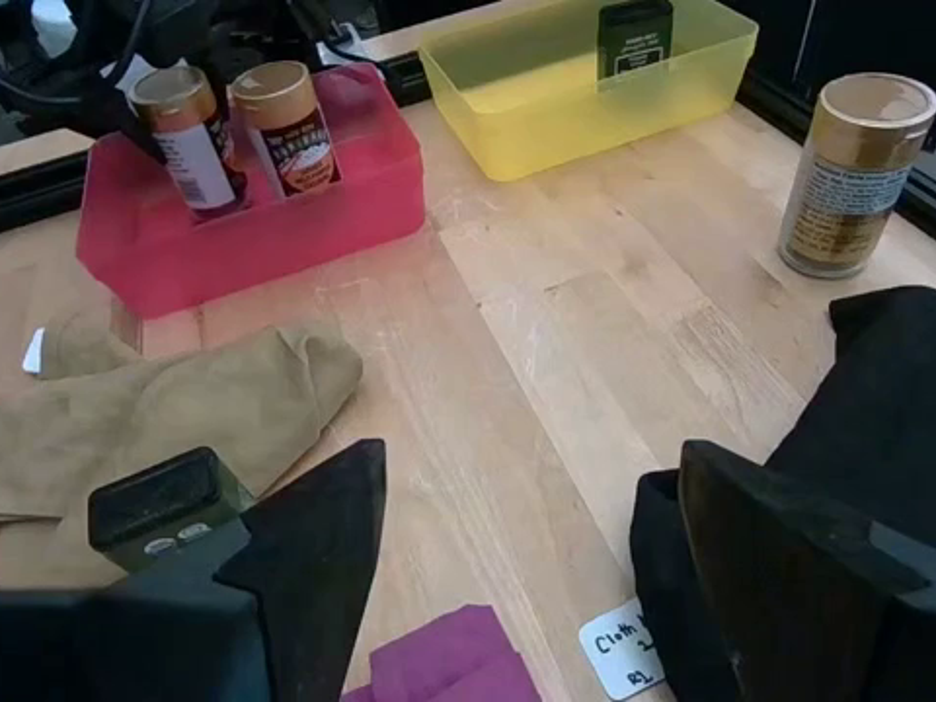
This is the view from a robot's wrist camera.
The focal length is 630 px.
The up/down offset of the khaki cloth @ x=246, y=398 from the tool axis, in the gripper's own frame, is 10 cm down.
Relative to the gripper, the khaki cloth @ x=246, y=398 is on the left.
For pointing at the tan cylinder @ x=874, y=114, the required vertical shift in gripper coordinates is up.
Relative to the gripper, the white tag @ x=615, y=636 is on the right.
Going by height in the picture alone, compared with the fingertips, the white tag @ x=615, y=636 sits lower.
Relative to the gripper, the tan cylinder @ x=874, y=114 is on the right.
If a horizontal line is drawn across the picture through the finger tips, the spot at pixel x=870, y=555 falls below it.
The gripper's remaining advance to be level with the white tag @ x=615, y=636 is 13 cm.
